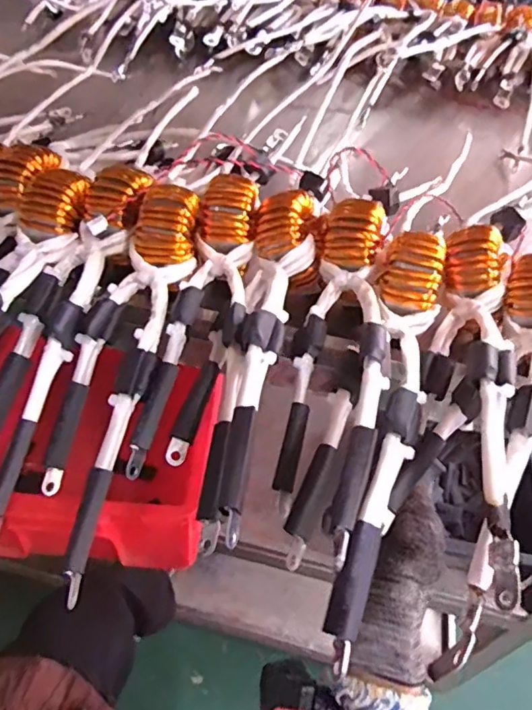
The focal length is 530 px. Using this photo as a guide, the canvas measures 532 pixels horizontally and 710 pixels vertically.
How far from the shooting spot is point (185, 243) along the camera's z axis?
0.39 metres

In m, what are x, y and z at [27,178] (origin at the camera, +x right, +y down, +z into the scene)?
(-0.189, -0.139, 0.417)

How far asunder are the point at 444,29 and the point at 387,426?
2.377 ft

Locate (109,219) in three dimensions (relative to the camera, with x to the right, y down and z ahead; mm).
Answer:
(-119, -103, 401)

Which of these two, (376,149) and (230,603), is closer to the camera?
(376,149)

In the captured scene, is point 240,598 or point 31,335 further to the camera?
point 240,598

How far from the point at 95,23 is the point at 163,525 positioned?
0.62 meters

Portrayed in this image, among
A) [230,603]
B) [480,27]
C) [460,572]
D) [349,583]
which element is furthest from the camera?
[230,603]

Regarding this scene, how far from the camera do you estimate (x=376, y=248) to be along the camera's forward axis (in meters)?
0.40

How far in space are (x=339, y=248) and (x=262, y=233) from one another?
63mm

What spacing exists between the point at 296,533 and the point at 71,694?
0.36 meters

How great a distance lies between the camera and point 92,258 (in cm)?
39.2

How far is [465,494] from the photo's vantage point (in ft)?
2.50

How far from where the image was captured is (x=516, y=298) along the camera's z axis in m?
0.38

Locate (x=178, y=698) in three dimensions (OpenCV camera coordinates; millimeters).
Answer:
(-175, 683, 1048)

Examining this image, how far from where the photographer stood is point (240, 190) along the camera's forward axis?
413 millimetres

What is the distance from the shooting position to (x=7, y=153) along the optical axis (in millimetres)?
433

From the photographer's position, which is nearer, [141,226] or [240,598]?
[141,226]

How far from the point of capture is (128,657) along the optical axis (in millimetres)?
612

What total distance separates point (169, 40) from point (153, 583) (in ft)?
2.65

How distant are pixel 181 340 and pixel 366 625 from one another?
0.715ft

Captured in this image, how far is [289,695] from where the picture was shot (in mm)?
319

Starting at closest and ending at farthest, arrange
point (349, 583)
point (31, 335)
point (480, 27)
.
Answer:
point (349, 583) → point (31, 335) → point (480, 27)
